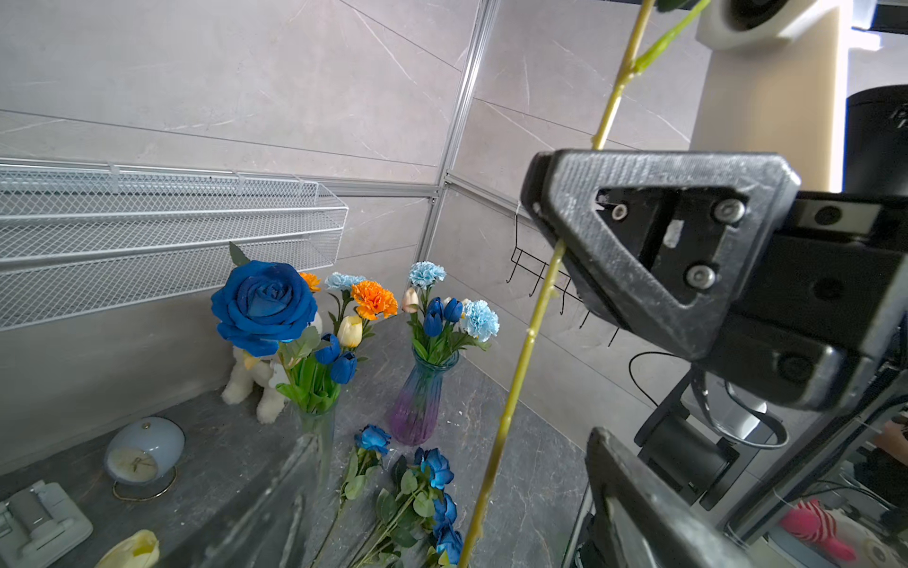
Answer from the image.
- If the photo were flipped horizontally, which side would the plush toy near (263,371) be on, left or right?
- Right.
- Suppose a cable pulls the deep blue rose near (263,306) and the plush toy toward the lens at the same speed. Does the plush toy arrive first?
- No.
- If someone pokes the right side of the deep blue rose near (263,306) from the camera's perspective, does it slide farther or closer with respect to the purple vase?
- Farther.
- If you ran np.flipud on the photo, which side would the deep blue rose near (263,306) appear on, right or left?
- Left.
- Which of the deep blue rose near (263,306) or the purple vase could a straight wire from the camera reach using the shorter length?
- The deep blue rose.
- Pushing it away from the image centre, which direction does the plush toy go: right or left?
- Left.
